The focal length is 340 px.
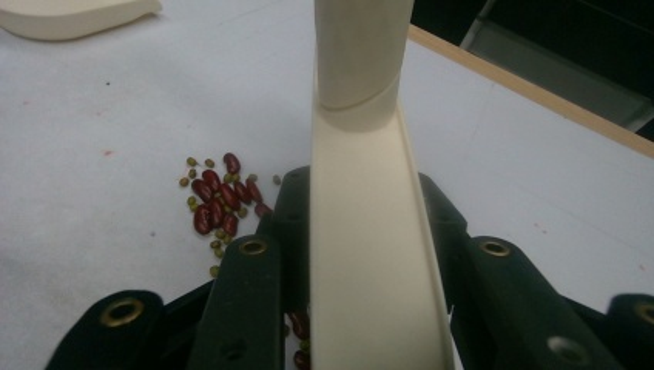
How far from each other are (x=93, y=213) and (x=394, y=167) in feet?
0.485

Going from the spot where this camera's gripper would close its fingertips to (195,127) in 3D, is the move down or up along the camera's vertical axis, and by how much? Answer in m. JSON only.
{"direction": "up", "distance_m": 0.043}

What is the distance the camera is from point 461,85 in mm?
335

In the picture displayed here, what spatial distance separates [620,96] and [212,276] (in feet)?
5.993

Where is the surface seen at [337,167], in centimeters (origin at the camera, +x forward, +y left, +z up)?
(9.0, -0.3, 0.5)

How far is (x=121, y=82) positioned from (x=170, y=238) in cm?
12.7

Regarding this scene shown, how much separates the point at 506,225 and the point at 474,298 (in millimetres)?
182

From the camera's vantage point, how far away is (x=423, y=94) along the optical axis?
305 mm

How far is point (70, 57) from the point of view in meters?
0.224

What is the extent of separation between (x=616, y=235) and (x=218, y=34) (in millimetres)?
351

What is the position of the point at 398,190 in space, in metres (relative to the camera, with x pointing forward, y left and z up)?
(0.085, -0.018, -0.001)

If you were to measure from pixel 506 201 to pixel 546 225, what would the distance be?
0.031 m

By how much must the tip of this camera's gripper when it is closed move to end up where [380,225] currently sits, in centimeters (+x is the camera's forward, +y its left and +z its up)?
(-3.4, -0.4, -0.3)

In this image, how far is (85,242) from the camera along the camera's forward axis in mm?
149

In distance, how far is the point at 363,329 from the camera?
64mm

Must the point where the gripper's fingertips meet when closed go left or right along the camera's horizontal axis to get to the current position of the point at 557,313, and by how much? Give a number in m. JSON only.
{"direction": "right", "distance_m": 0.029}

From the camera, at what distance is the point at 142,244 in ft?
0.508

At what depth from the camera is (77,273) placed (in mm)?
140

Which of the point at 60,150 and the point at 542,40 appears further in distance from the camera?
the point at 542,40

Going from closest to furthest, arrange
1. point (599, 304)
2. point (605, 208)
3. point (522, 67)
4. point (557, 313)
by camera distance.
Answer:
point (557, 313) → point (599, 304) → point (605, 208) → point (522, 67)

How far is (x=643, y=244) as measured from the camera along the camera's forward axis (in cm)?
24.6

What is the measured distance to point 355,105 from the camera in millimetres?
101

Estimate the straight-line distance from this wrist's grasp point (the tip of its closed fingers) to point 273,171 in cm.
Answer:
10.0

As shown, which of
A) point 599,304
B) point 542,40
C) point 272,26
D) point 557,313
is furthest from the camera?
point 542,40

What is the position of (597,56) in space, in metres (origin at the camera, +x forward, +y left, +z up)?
(1.345, -1.097, 0.520)

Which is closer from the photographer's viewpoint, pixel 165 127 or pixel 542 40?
pixel 165 127

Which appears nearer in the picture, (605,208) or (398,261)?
(398,261)
